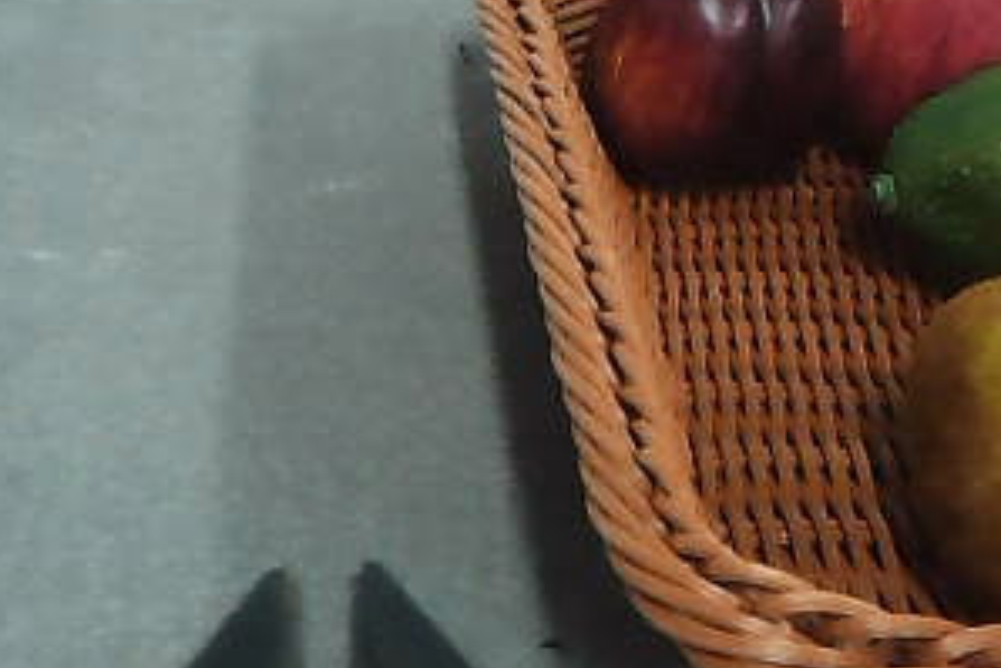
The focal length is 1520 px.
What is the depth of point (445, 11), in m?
0.51
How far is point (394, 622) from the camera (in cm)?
11.0
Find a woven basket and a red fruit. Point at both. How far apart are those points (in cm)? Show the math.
Woven basket: at (730, 327), depth ≈ 34.4 cm
Red fruit: at (717, 35), depth ≈ 36.5 cm
Difference across the image ≈ 6.9 cm
Depth difference = 36.5 − 34.4 = 2.1 cm
Distance = √(difference across the image² + depth difference²) = √(6.9² + 2.1²) = 7.2 cm
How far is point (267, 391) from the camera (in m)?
0.33
